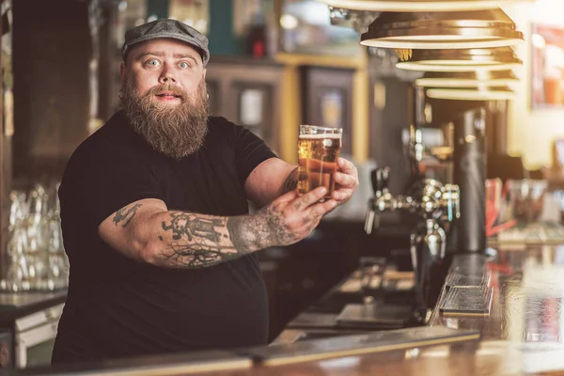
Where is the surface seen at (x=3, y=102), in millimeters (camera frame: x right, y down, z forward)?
(-1194, -364, 3908)

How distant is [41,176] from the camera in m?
5.11

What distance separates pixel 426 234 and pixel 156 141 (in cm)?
105

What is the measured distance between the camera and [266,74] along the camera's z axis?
9.68 metres

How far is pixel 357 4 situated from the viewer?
2.01 metres

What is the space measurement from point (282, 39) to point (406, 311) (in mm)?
7027

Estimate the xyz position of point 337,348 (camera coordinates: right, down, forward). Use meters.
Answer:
(0.11, 0.31, 1.78)

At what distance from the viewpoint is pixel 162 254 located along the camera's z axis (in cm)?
221

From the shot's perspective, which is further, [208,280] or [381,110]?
[381,110]

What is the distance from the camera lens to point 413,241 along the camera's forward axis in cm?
312

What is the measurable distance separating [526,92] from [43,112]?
20.5 feet

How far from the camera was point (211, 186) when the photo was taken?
2.58 m

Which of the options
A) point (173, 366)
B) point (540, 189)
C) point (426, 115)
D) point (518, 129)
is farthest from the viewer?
point (518, 129)

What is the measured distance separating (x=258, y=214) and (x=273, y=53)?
305 inches

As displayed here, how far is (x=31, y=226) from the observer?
12.6 ft

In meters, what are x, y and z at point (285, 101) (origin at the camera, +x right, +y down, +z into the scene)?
(0.04, -0.96, 10.19)

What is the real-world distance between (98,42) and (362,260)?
3.27 meters

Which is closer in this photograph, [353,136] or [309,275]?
[309,275]

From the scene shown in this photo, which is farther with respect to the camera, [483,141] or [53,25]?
[53,25]

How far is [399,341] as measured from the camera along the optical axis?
6.03ft

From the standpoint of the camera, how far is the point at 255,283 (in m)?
2.56

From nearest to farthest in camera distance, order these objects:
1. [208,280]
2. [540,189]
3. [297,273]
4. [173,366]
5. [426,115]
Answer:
1. [173,366]
2. [208,280]
3. [426,115]
4. [540,189]
5. [297,273]

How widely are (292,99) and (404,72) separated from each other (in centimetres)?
210
